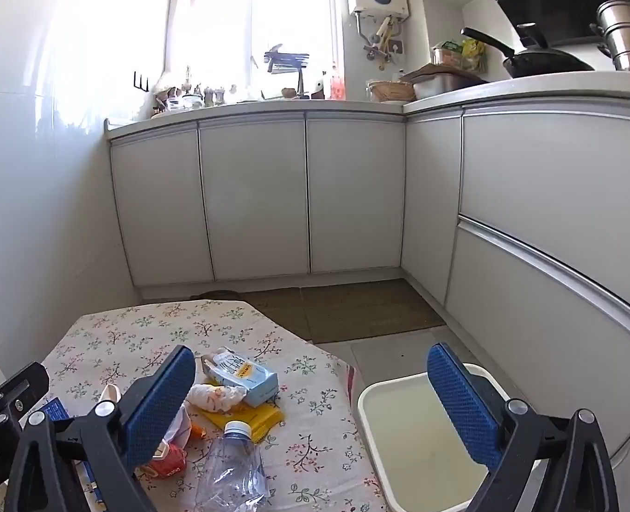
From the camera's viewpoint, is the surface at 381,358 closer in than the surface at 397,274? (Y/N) Y.
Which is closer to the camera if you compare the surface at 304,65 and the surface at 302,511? The surface at 302,511.
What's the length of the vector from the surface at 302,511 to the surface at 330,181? 102.6 cm.
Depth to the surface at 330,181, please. 107.0 cm.
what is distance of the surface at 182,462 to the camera 23.8 cm.
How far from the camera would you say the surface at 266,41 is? 136.4 cm.
